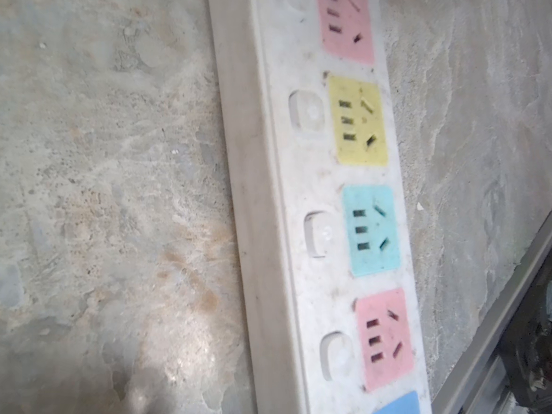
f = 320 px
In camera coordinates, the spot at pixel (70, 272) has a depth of 89 mm.
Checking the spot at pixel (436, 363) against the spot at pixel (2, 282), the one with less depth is the spot at pixel (2, 282).
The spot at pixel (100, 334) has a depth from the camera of 92 mm.
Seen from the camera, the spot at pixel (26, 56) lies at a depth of 93 mm.
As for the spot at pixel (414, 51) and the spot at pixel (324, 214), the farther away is the spot at pixel (414, 51).
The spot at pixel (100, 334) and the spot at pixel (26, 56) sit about 89 mm from each other.
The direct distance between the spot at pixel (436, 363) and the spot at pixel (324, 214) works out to 161 mm.
